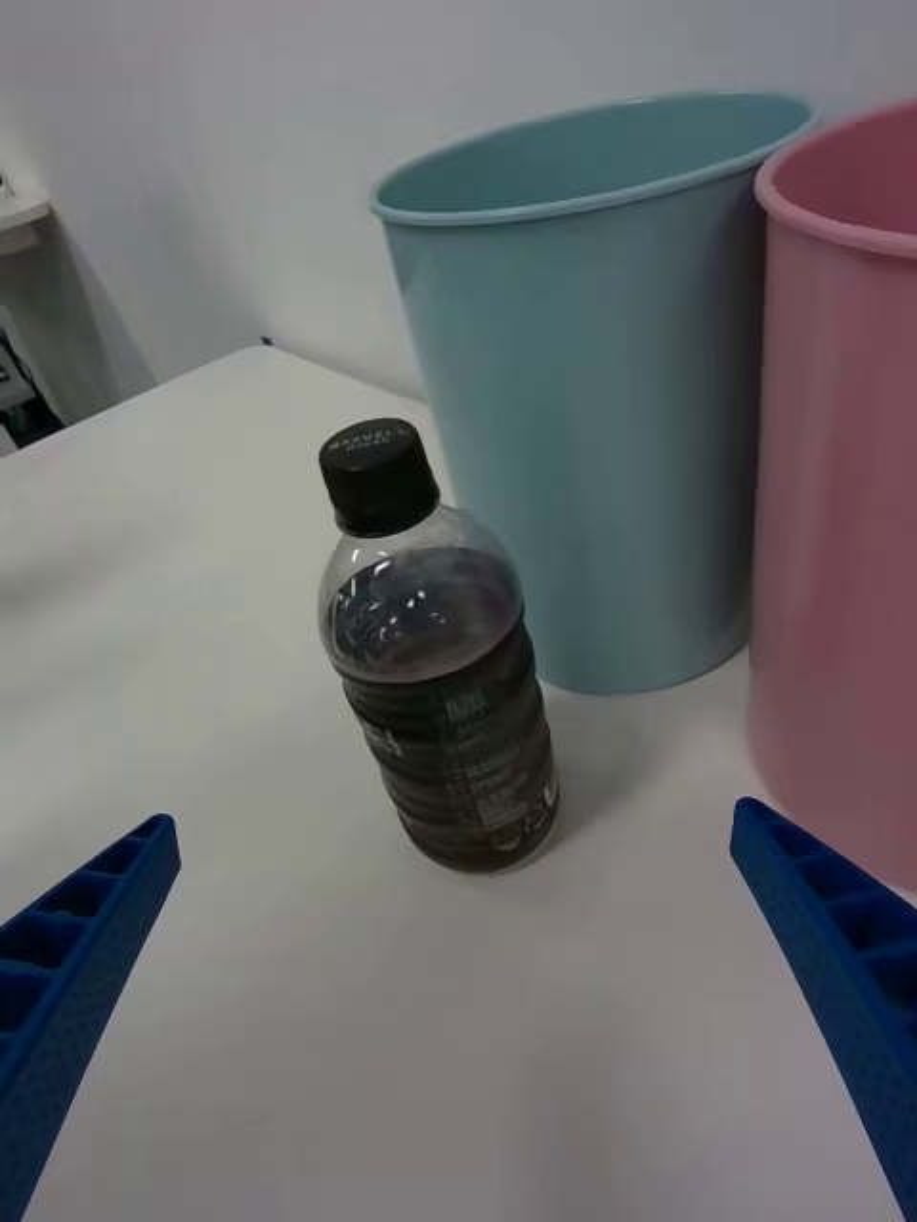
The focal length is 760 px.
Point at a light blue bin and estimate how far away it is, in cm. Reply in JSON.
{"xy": [593, 382], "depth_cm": 25.8}
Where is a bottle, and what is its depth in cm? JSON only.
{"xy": [440, 659], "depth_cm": 22.6}
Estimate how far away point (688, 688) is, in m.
0.358
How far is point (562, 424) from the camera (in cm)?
27.2
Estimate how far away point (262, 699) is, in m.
0.412
